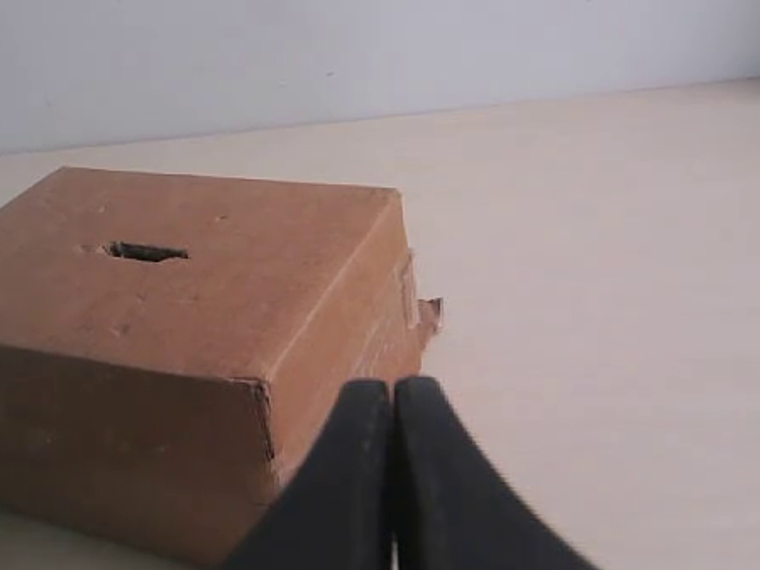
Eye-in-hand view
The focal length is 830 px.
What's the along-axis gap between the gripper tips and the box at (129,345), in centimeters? Measured along the approach axis, the fingertips are short of the box at (129,345) by 16.8 cm.
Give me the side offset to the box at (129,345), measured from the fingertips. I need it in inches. The horizontal offset in the image from the tool tip to the box at (129,345) is 3.5 in to the left.
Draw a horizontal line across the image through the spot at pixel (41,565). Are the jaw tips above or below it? The jaw tips appear above the spot at pixel (41,565) in the image.
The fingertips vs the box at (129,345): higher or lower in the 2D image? The fingertips are lower in the 2D image.
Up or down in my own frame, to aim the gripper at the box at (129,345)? To aim directly at the box at (129,345), the end effector must shift, in its own frame, down.
